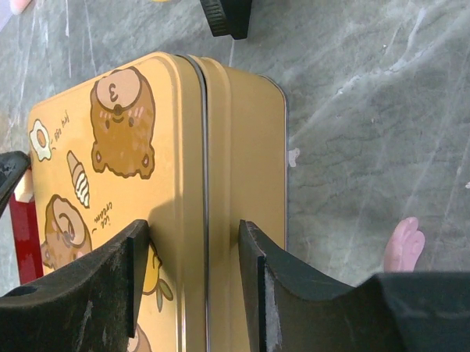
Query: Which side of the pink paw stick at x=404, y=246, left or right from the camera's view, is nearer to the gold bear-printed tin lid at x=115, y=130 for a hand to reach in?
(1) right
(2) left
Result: (2) left
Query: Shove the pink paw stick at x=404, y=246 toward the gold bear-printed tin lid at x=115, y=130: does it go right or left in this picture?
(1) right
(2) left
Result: (2) left
